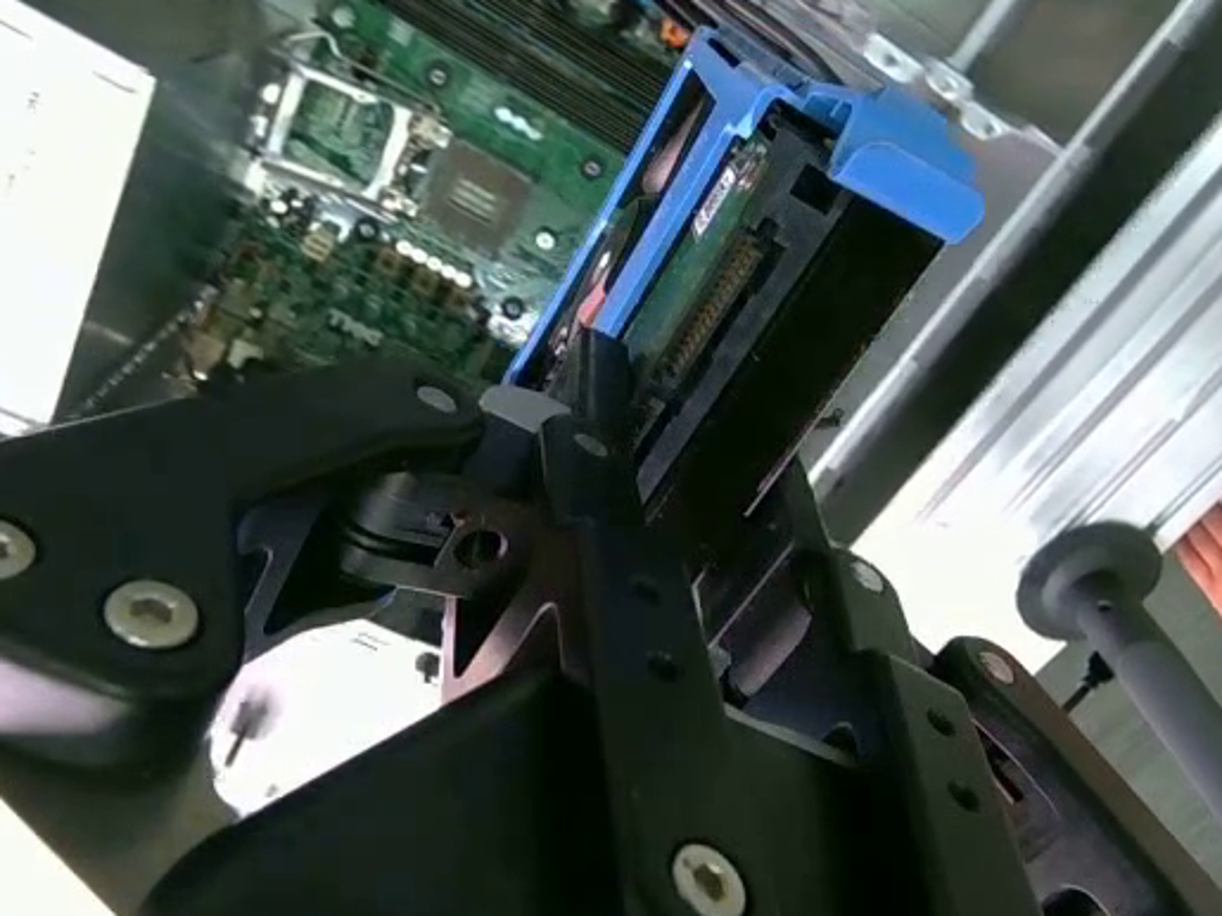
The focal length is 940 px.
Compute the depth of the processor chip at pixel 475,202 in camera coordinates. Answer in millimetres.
418
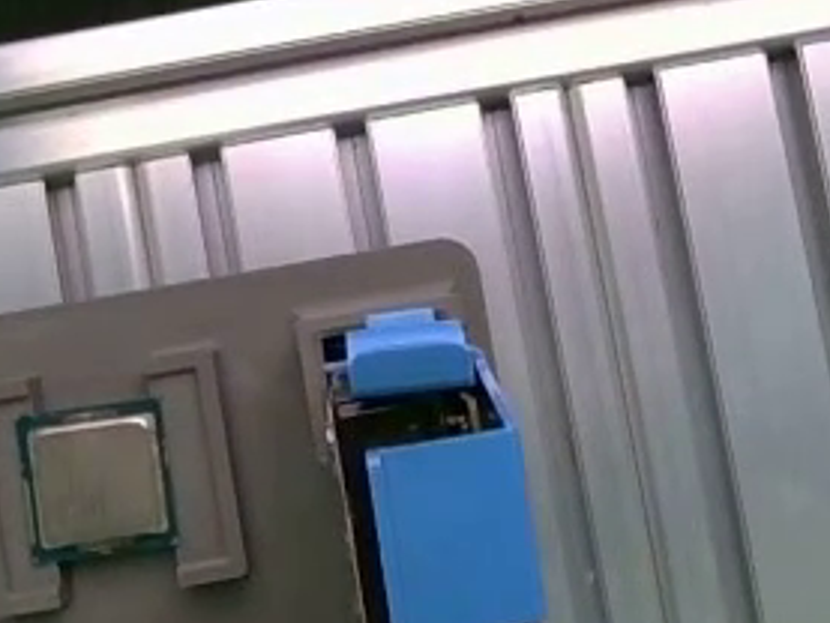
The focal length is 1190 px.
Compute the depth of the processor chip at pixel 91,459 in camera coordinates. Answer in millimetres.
292
